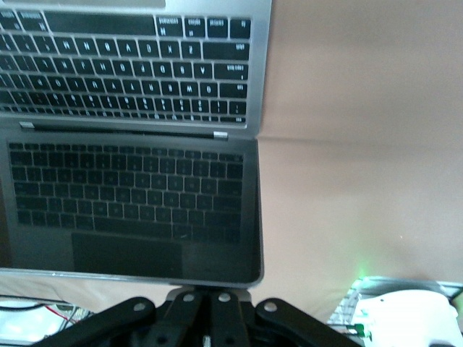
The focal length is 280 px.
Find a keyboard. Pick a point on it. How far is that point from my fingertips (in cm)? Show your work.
Where the fingertips would meet: pixel (214, 276), depth ≈ 16.4 cm
Keyboard: pixel (124, 66), depth ≈ 25.8 cm
Forward = object depth - fingertip depth = 25.8 - 16.4 = 9.4 cm
Right of the fingertips ≈ -9.0 cm
Down from the fingertips ≈ -16.0 cm
Straight-line distance = √(forward² + right² + down²) = √(9.4² + (-9.0)² + (-16.0)²) = 20.6 cm
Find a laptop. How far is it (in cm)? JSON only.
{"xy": [131, 99], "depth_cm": 28.0}
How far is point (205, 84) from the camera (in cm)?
26.6
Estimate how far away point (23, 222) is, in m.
0.223
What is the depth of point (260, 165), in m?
0.340
